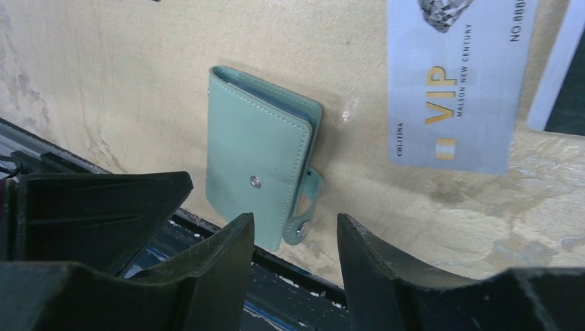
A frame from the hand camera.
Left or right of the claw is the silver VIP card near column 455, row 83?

The answer is right.

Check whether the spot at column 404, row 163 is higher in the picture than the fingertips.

Yes.

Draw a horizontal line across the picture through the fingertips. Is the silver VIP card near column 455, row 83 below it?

No.

